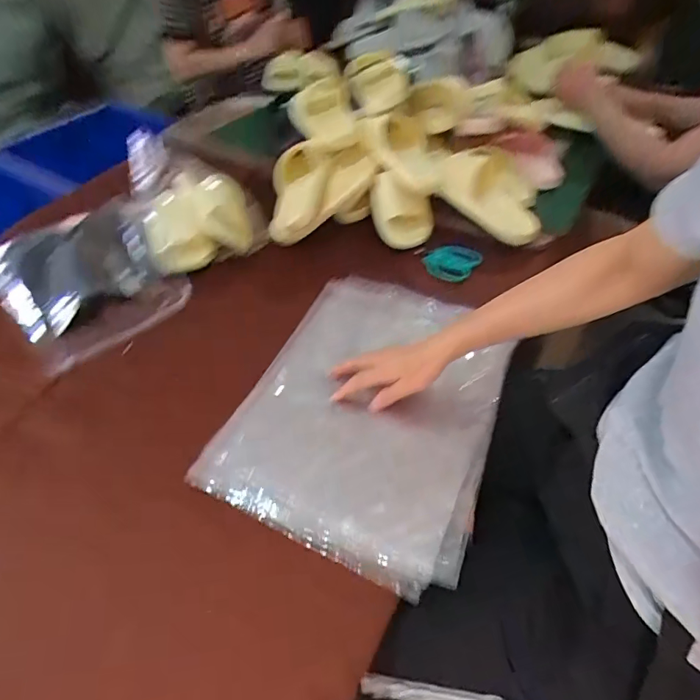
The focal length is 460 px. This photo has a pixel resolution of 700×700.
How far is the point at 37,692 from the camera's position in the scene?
0.455 m

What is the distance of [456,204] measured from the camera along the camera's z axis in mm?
883

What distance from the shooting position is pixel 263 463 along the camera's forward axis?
564 millimetres

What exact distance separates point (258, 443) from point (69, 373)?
12.46 inches

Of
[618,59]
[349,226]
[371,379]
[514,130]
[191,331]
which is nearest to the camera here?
[371,379]

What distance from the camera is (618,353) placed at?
0.510m

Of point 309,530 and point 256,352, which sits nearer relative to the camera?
point 309,530

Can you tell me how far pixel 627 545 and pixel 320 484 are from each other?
0.315 metres

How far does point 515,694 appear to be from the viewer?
437 millimetres

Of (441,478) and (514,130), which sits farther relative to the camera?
(514,130)

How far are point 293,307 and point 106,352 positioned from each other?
12.31 inches

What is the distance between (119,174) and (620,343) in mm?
1172

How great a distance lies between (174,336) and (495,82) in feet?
3.276

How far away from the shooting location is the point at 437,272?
0.803 metres

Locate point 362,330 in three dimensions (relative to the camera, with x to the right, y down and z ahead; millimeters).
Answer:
(20, -30, 710)

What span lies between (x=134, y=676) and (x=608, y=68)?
5.689ft

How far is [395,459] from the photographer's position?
0.580 metres

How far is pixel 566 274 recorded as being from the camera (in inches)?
18.24

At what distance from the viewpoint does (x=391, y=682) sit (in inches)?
18.95

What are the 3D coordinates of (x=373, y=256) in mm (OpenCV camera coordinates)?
(46, -180, 890)

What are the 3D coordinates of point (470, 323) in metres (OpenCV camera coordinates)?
(0.141, -0.031, 0.538)

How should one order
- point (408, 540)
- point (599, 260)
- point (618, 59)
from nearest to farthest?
point (599, 260) → point (408, 540) → point (618, 59)

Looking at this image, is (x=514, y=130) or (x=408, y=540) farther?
(x=514, y=130)
